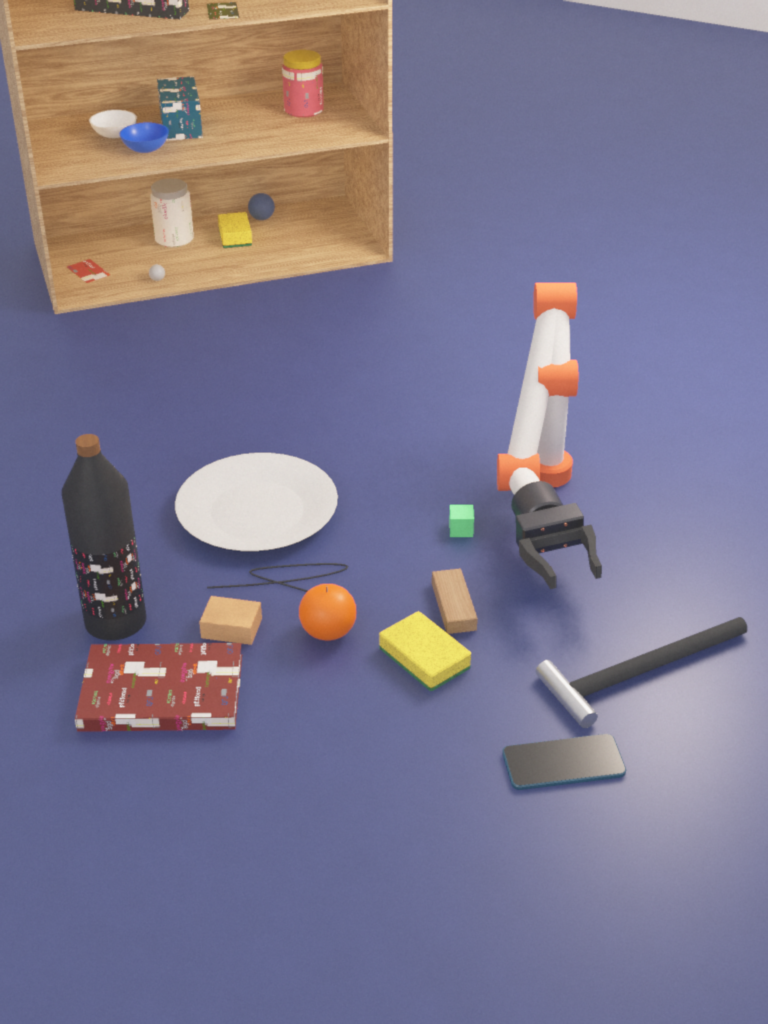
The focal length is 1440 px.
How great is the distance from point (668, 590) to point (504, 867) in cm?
57.0

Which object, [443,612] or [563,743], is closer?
[563,743]

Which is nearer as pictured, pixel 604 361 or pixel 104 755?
pixel 104 755

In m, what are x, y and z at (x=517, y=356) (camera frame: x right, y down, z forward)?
(0.243, -0.283, 2.616)

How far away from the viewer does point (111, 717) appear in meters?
1.867

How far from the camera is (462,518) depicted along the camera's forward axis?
2178 mm

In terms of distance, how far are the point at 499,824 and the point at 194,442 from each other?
0.938 m

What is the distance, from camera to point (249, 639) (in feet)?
6.572

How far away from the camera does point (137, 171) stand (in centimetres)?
263.7

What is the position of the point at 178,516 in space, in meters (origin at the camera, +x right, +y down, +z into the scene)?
(-0.315, 0.007, 2.204)

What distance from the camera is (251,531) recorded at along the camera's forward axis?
7.237 feet

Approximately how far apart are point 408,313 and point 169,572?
85.0cm

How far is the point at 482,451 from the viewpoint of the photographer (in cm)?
237.9

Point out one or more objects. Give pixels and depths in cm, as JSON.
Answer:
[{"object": "cube", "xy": [461, 520], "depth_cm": 217.9}]

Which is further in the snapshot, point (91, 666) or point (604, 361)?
point (604, 361)

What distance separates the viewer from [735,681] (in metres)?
1.948

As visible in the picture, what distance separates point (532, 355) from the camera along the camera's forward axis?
219.8 cm

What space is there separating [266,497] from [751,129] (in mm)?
1806
